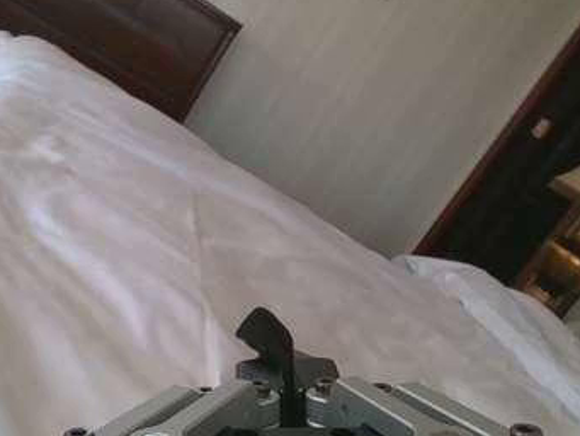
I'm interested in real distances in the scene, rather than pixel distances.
Input: How far is the spot at pixel (55, 91) located from the spot at pixel (470, 261)?
Output: Just about 3.08 metres.
Input: How far is the spot at pixel (108, 43) located from the spot at pixel (497, 322)?
Output: Just about 1.89 metres.
Input: How far is the spot at pixel (184, 363) located from the spot at pixel (102, 72)?
Output: Just about 2.38 metres.
Input: Which is the more faraway one, the spot at pixel (204, 33) or the spot at pixel (470, 261)?
Output: It would be the spot at pixel (470, 261).
Input: How far does the spot at pixel (102, 72) lie from the point of view of this shot?
Output: Around 2.68 metres.
Input: The spot at pixel (108, 43) closer than the spot at pixel (184, 363)? Yes or no?
Output: no
Input: Distance of the spot at pixel (497, 322) from the lens?
Output: I'd estimate 1.47 metres.
